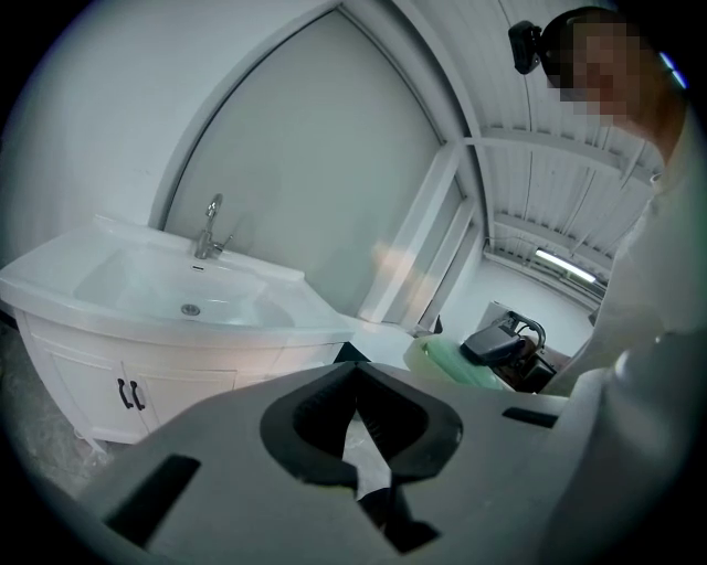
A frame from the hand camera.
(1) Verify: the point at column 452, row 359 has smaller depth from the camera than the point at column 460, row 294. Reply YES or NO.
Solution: YES
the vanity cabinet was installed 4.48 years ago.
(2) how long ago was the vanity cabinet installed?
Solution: it was installed 4.48 years ago.
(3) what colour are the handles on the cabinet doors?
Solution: the cabinet door handles are black.
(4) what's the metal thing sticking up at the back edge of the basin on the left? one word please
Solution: faucet
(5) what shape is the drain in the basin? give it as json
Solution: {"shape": "round"}
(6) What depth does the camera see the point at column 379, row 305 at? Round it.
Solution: 5ft
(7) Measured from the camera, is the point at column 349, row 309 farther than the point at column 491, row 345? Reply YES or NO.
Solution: YES
